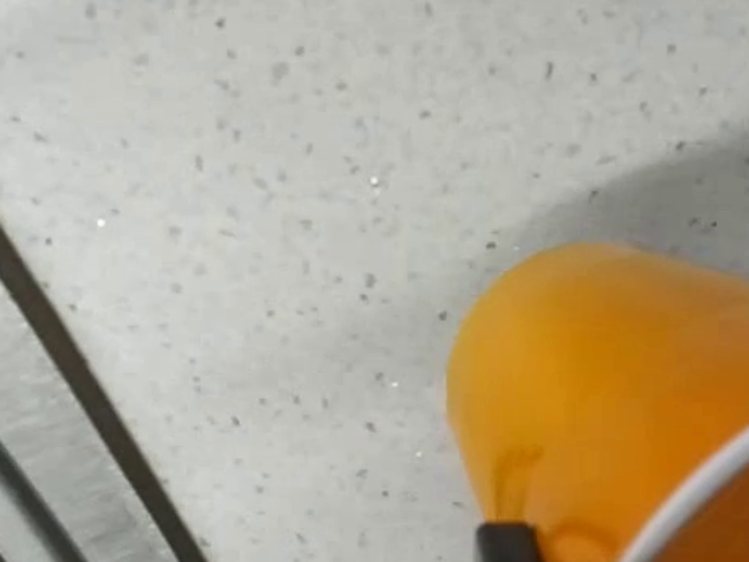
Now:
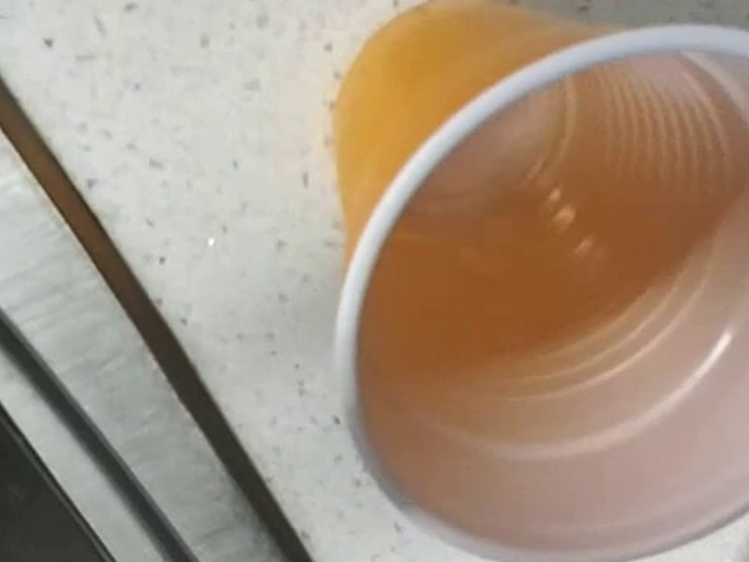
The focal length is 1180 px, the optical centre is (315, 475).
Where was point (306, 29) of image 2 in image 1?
[199, 3]
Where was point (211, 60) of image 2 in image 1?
[98, 31]
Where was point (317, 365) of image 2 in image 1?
[215, 360]
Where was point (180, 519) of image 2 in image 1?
[69, 517]
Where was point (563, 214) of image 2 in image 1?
moved
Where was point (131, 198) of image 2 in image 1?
[16, 173]
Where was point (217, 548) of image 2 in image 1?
[109, 550]
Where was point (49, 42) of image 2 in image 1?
out of view
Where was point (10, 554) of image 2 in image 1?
out of view
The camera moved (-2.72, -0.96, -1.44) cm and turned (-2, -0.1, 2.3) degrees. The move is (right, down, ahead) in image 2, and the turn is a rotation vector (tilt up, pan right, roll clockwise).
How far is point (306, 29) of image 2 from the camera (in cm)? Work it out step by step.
In image 1: (199, 3)
Lens distortion: small
Without the rotation = (199, 3) rotated by (2, 0.1, -2.3) degrees = (179, -40)
Shift in x = 179 - 306 = -127 px
Pixels from centre = 179 - 315 = -136 px
Depth = (focal length × move right - pixels from centre × move ahead) / shift = (1180 × (-2.72) - (-136) × (-1.44)) / (-127) = (-3209.6 - 195.84) / (-127) = -3405.44 / (-127) = 26.8 cm
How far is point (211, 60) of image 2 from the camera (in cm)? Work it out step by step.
In image 1: (98, 31)
Lens distortion: small
Without the rotation = (98, 31) rotated by (2, 0.1, -2.3) degrees = (78, -7)
Shift in x = 78 - 211 = -133 px
Pixels from centre = 78 - 315 = -237 px
Depth = (focal length × move right - pixels from centre × move ahead) / shift = (1180 × (-2.72) - (-237) × (-1.44)) / (-133) = (-3209.6 - 341.28) / (-133) = -3550.88 / (-133) = 26.7 cm
